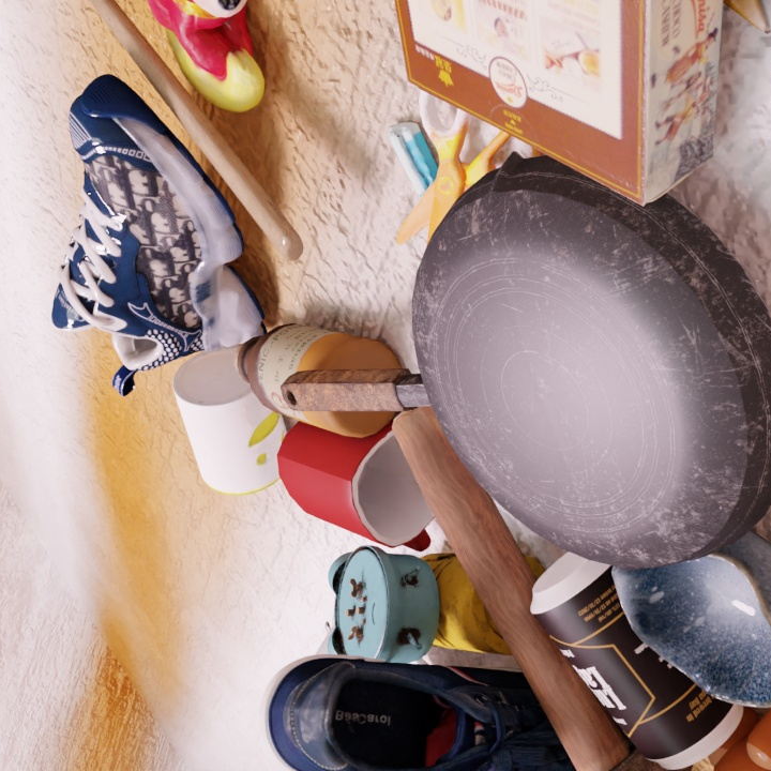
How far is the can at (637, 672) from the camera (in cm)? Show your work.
Endpoints: (543, 571), (714, 752)
Physical size ~ 14.8 cm
Size in pixels = sqrt((714 - 543)**2 + (752 - 571)**2) = 249 px
Focal length ~ 980 px
Depth = focal length * physical size / size in pixels = 980 * 14.8 / 249 = 58.2 cm
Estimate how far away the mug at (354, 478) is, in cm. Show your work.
Endpoints: (284, 486), (418, 486)
Physical size ~ 9.9 cm
Size in pixels = 418 - 284 = 134 px
Depth = focal length * physical size / size in pixels = 980 * 9.9 / 134 = 72.4 cm
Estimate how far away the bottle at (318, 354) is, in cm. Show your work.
Endpoints: (248, 382), (392, 413)
Physical size ~ 10.6 cm
Size in pixels = sqrt((392 - 248)**2 + (413 - 382)**2) = 147 px
Depth = focal length * physical size / size in pixels = 980 * 10.6 / 147 = 70.7 cm
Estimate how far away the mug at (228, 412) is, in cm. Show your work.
Endpoints: (209, 351), (257, 492)
Physical size ~ 12.9 cm
Size in pixels = sqrt((257 - 209)**2 + (492 - 351)**2) = 149 px
Depth = focal length * physical size / size in pixels = 980 * 12.9 / 149 = 84.8 cm
